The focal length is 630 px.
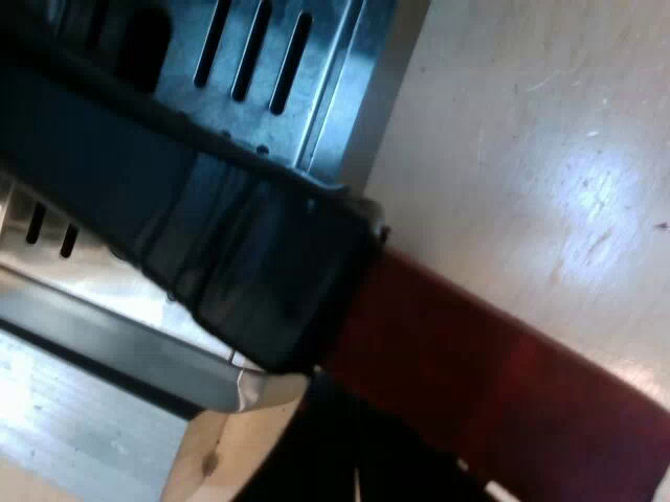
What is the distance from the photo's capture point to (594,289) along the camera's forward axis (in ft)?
0.865

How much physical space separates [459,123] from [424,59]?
31mm

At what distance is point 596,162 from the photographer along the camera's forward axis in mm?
261

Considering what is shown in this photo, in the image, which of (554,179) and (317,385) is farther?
(554,179)

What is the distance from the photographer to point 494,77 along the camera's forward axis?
0.266 m

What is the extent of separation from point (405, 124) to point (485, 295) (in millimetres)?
81

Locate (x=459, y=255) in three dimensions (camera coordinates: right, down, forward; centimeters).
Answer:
(5.0, -0.5, 27.3)

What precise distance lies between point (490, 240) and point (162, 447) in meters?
0.156

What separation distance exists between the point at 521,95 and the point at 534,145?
0.021 meters

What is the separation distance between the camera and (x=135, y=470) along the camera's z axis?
0.247 m

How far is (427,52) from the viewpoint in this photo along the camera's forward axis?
27.0 cm

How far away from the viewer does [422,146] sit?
27.4 cm

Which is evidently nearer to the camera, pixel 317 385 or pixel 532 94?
pixel 317 385

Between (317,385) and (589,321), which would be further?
(589,321)

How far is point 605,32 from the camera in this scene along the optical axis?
10.11 inches

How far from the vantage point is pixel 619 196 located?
0.260 m

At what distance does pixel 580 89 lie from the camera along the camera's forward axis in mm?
260

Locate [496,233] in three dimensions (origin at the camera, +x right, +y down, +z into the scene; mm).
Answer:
(65, -14, 270)

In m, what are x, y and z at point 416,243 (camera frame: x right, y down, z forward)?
(0.032, -0.010, 0.276)

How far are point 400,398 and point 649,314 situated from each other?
21.2cm
